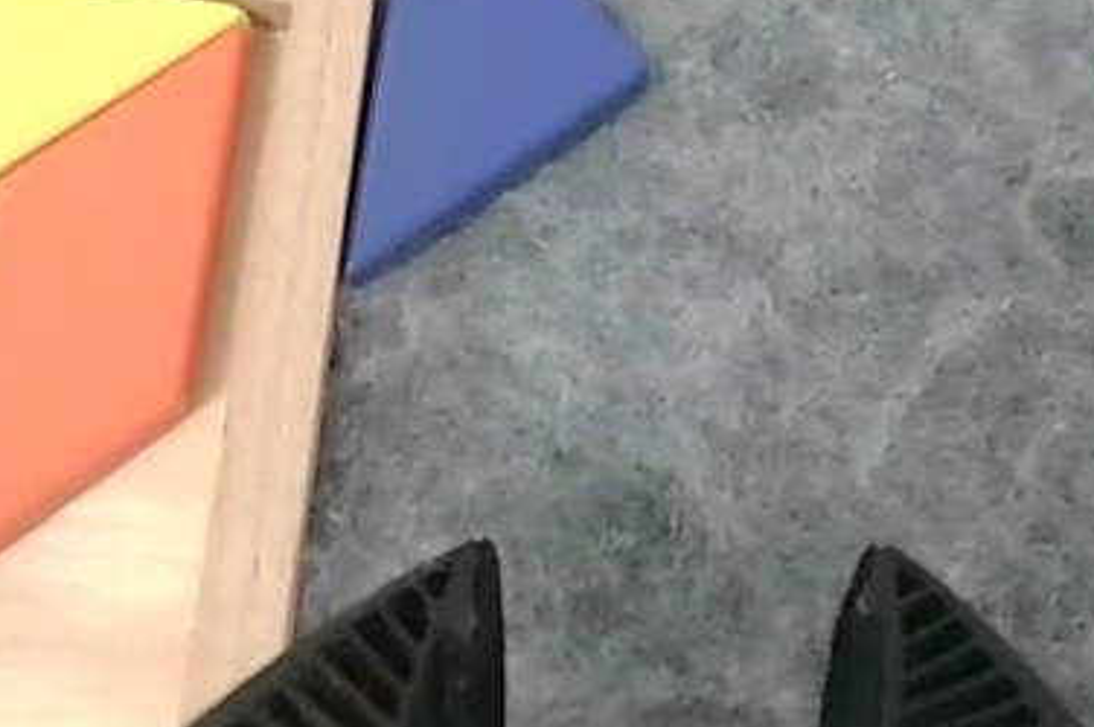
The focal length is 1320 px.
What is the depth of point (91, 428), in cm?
15.2
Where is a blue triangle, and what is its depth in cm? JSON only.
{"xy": [475, 45], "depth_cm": 17.0}
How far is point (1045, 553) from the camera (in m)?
0.172
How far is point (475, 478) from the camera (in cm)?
16.5
